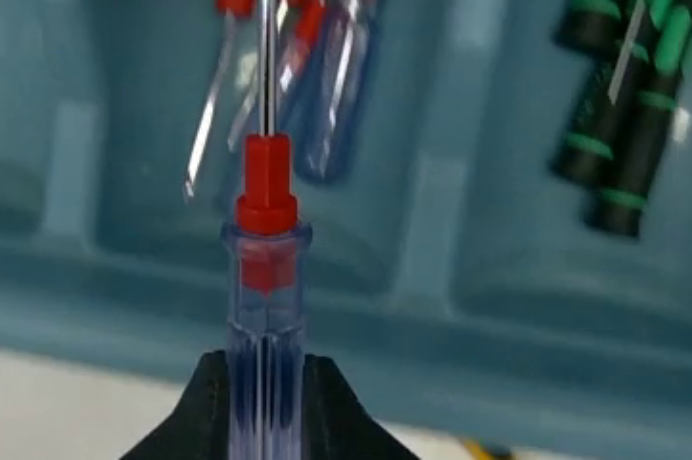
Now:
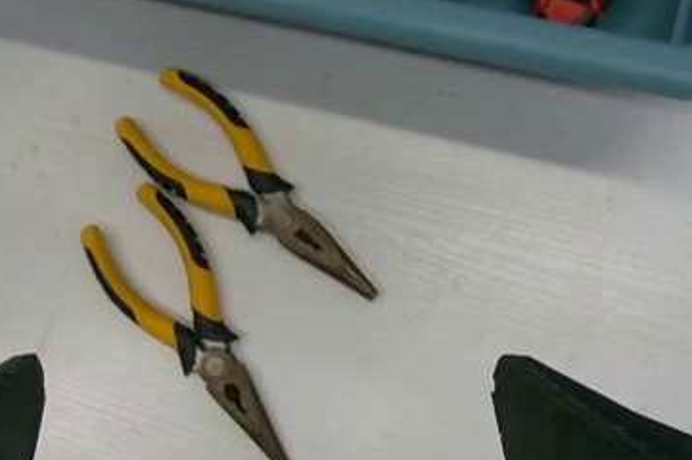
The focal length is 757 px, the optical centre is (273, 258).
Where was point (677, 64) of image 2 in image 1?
out of view
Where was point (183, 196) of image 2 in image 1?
out of view
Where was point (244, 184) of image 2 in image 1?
out of view
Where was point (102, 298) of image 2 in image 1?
out of view
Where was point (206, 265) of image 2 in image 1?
out of view
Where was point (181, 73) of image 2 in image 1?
hidden
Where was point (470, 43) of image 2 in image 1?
out of view
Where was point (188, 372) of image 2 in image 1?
out of view
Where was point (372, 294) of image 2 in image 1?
out of view
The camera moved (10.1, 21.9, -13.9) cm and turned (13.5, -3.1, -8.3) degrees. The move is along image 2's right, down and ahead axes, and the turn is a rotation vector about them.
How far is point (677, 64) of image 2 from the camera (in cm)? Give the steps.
Match in image 1: out of view, so can't triangulate
Depth by eye: about 27.7 cm
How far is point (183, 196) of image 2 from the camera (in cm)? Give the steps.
Match in image 1: out of view, so can't triangulate
Depth by eye: about 39.5 cm
